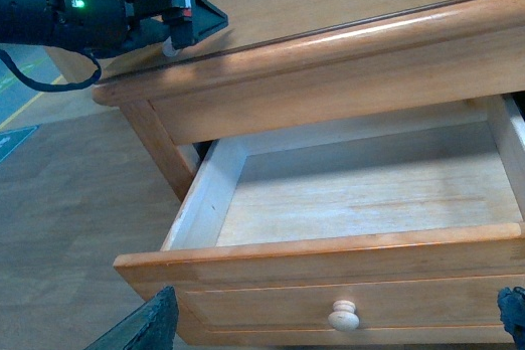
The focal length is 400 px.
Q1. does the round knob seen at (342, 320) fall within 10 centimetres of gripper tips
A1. no

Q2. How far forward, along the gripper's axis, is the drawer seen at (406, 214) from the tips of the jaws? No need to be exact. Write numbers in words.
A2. twenty-nine centimetres

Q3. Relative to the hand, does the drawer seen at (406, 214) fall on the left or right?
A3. right

